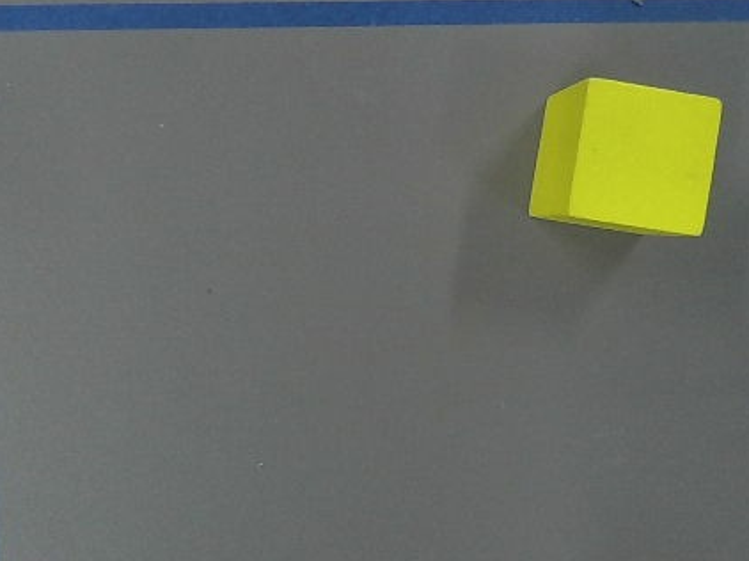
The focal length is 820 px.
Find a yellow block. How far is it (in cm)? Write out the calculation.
Position in the image: (623, 164)
Endpoints: (539, 143), (713, 170)
Span in pixels = sqrt((713 - 539)^2 + (170 - 143)^2) = 176 px
Physical span ≈ 6.6 cm
Depth = focal length * physical span / span in pixels = 820 * 6.6 / 176 = 30.8 cm
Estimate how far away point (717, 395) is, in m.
0.34
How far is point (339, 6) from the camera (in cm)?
32.8
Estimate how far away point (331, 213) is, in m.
0.33
